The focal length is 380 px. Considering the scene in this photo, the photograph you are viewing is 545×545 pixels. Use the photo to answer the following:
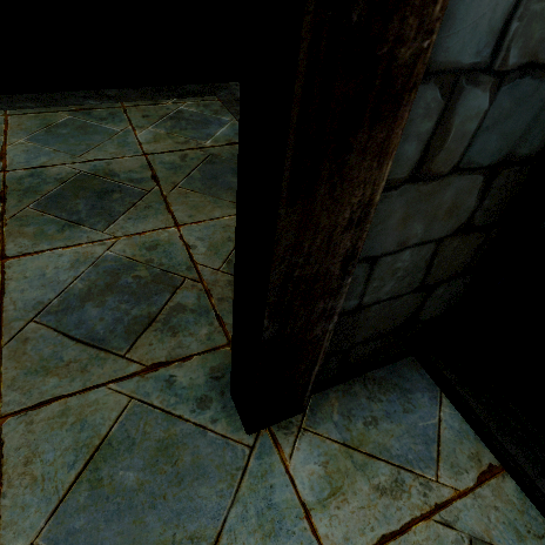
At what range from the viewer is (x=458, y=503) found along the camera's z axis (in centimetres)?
175

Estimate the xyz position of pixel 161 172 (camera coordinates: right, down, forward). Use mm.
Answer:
(-1045, -946, 3561)

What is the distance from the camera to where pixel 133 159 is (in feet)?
12.1

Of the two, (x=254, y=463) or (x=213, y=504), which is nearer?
(x=213, y=504)

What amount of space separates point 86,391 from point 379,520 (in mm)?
1570

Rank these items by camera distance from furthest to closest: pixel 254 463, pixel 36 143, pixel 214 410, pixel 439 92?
pixel 36 143
pixel 214 410
pixel 254 463
pixel 439 92

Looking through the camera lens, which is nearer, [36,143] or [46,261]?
[46,261]

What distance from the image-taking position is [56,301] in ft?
7.77

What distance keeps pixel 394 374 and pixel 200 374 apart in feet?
3.73

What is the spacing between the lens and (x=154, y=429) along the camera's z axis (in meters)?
1.86

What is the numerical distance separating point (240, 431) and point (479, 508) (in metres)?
1.19

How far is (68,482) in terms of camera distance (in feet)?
5.46

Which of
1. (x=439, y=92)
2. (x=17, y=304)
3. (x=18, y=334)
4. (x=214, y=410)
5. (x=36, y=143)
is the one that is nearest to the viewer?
(x=439, y=92)

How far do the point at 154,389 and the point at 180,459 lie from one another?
406 mm

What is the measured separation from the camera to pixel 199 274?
2657 mm

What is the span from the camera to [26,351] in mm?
2100

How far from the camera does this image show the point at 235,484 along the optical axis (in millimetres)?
1721

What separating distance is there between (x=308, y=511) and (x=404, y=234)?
1.29 m

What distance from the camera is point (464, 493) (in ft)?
5.86

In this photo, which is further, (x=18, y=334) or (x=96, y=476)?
(x=18, y=334)

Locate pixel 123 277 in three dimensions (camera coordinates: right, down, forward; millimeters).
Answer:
(-1012, 37, 2565)

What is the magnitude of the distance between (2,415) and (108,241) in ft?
4.43

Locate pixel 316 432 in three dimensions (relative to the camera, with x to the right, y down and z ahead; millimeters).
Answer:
(229, 828, 1928)
